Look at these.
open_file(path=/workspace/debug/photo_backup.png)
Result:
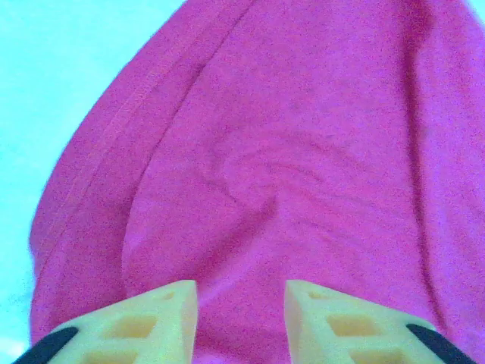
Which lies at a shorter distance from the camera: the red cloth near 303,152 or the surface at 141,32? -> the surface at 141,32
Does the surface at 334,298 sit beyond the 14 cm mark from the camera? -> no
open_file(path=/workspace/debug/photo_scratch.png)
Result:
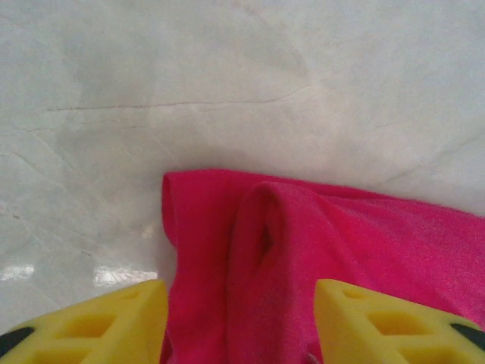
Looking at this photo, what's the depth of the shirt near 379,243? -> 18.2 cm
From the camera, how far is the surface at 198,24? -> 12.3 cm
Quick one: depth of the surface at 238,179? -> 14.9 cm
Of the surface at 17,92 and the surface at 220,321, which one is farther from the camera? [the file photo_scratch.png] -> the surface at 220,321
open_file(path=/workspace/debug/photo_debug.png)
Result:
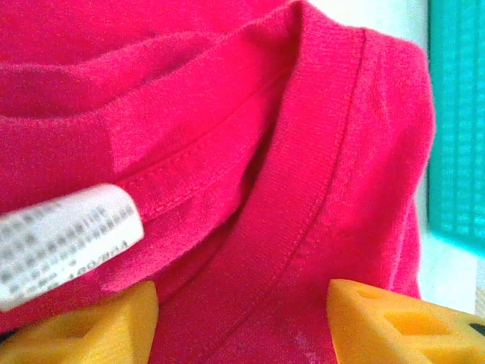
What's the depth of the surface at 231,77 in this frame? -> 8.9 cm
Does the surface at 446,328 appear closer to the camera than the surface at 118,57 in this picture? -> yes
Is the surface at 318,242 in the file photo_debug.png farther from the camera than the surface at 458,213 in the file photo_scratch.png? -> no
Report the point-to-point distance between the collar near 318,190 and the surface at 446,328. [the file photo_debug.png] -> 4.4 cm
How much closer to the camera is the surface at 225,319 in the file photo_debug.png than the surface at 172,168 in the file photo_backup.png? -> 11.3 cm
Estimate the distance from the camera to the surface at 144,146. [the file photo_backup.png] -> 19.8 cm
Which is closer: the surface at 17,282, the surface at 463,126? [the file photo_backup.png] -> the surface at 17,282
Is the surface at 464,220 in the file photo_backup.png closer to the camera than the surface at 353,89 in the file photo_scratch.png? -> no
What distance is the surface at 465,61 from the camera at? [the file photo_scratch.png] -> 18.3 cm
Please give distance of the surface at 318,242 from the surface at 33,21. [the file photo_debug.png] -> 10.5 cm
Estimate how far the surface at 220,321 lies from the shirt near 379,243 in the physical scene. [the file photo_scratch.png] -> 10.6 cm
